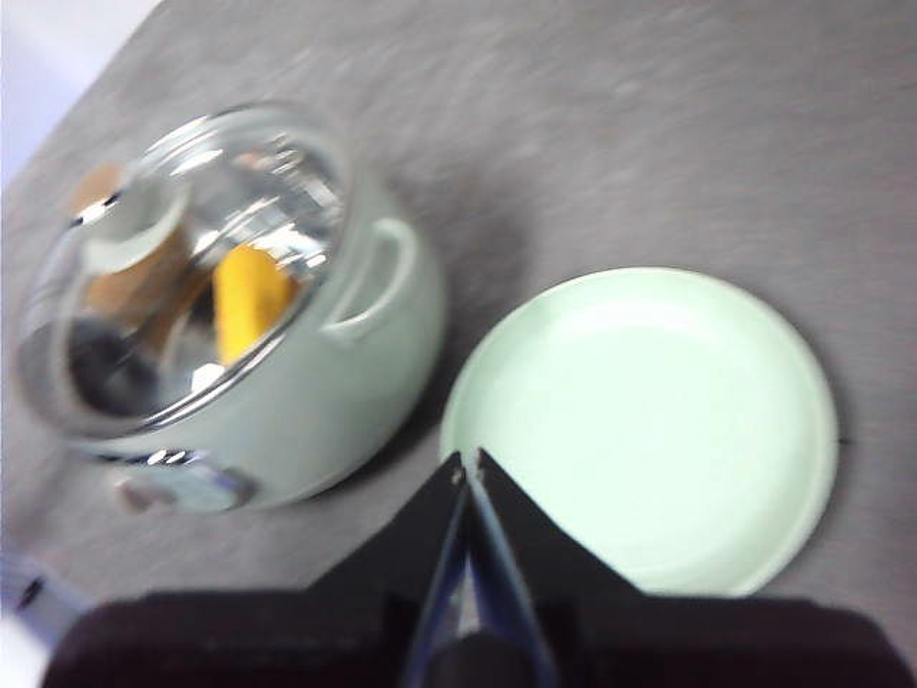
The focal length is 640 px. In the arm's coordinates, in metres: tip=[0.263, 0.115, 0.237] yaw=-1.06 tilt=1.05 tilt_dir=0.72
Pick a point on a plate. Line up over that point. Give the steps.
Plate: at (654, 404)
Spot straight below the gripper: (630, 672)
Offset right in the picture ≈ 0.034 m
Offset up in the picture ≈ 0.130 m
Picture right, in the arm's axes = (cos(yaw), sin(yaw)) = (cos(-1.06), sin(-1.06)) = (0.489, -0.872)
Picture up, in the arm's axes = (-sin(yaw), cos(yaw)) = (0.872, 0.489)
Move = offset right · picture right + offset up · picture up = 0.034 · (0.489, -0.872) + 0.130 · (0.872, 0.489) = (0.130, 0.034) m
New position = tip + move = (0.263, 0.115) + (0.130, 0.034) = (0.393, 0.149) m
Length of the move = √(0.130² + 0.034²) = 0.134 m
Lined up to begin with (within 0.02 m)? 0.134 ≥ 0.02, so no
